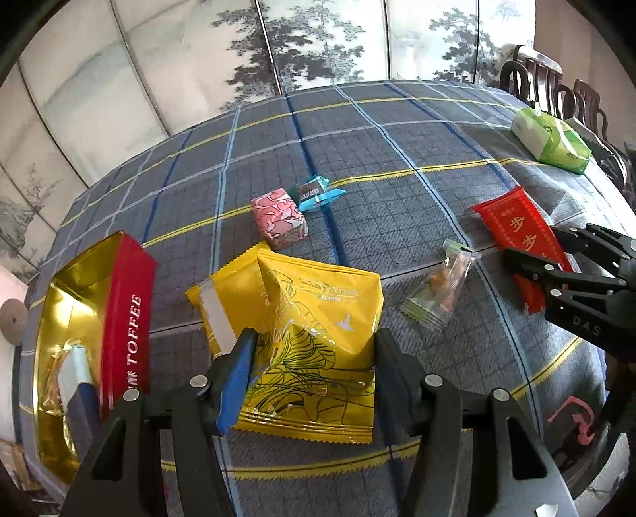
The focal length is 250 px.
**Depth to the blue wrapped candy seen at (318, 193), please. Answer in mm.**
Roughly 187 millimetres.

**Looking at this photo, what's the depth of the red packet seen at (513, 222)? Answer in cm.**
I'd estimate 15.2 centimetres.

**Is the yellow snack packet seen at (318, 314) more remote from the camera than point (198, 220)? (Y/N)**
N

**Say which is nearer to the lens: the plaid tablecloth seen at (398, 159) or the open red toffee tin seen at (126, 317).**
The open red toffee tin, it seems.

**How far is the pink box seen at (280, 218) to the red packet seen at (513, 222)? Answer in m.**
I'd say 0.191 metres.

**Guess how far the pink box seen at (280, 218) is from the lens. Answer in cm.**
I'd say 17.7 centimetres.

